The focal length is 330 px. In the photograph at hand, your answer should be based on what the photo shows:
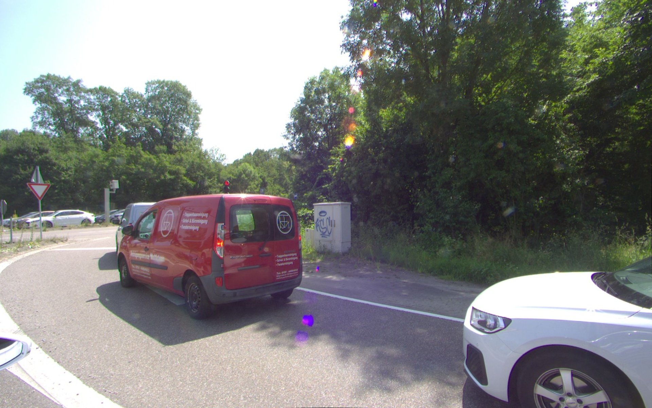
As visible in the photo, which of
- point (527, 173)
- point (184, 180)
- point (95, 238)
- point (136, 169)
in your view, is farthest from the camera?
point (184, 180)

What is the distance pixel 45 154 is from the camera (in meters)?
45.2

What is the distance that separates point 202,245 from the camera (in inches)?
183

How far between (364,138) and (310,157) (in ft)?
14.7

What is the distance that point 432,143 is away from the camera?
12057 millimetres

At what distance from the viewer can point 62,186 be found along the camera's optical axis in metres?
44.8

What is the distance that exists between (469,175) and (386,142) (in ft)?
10.9

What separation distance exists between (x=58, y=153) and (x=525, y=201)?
2249 inches

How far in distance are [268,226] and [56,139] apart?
212 feet

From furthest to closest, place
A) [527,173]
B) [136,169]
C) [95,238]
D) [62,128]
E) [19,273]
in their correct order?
[62,128]
[136,169]
[95,238]
[527,173]
[19,273]

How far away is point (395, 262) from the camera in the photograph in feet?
29.9

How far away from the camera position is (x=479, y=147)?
10.6 meters

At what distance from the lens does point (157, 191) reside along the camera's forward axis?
49148mm

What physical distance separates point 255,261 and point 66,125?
7620cm

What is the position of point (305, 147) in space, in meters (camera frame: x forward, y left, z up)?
(19.10, 1.23, 3.44)

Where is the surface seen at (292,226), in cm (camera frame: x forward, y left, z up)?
(550, 55, -26)

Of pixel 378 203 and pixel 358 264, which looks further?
pixel 378 203

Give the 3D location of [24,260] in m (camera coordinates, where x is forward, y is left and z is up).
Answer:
(10.10, 9.14, -1.46)

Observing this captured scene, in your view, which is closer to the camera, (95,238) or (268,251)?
(268,251)

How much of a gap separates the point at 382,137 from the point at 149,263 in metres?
10.4

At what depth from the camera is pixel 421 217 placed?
1303 centimetres

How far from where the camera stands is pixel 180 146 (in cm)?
6055

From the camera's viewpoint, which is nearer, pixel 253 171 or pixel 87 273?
pixel 87 273
